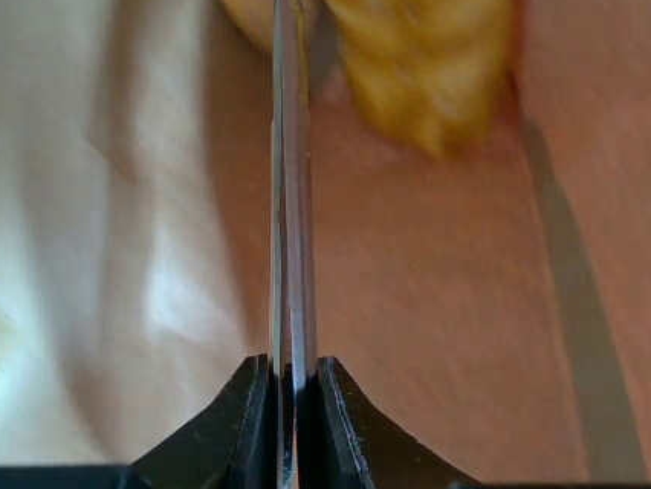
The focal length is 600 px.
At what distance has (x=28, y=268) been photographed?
18.6cm

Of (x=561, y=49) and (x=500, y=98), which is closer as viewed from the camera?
(x=561, y=49)

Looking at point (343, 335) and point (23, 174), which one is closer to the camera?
point (23, 174)

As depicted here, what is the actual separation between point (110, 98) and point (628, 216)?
18.2 cm

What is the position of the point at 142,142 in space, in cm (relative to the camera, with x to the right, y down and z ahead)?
(-7.0, -3.9, 22.7)

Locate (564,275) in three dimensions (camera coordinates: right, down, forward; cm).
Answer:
(8.4, 1.1, 21.5)

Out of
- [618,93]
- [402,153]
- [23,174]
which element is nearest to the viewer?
[23,174]

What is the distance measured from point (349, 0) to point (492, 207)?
10.6cm

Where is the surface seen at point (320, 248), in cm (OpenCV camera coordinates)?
(-0.3, 0.2, 26.4)

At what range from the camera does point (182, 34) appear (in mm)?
244

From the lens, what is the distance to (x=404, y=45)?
0.851 feet

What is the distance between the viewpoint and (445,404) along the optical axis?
196 millimetres

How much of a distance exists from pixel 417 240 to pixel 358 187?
4.7 cm

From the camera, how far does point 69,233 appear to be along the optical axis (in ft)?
0.65

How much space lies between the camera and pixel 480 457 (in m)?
0.18

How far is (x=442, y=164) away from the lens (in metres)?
0.28

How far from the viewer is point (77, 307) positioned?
0.20 m

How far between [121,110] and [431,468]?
0.601 feet

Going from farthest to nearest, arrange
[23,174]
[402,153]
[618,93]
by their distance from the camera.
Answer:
1. [402,153]
2. [618,93]
3. [23,174]

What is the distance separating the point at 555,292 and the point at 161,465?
169mm

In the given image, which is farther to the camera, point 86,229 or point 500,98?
point 500,98

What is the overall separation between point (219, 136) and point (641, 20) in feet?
0.53

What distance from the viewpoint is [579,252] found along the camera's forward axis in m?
0.21
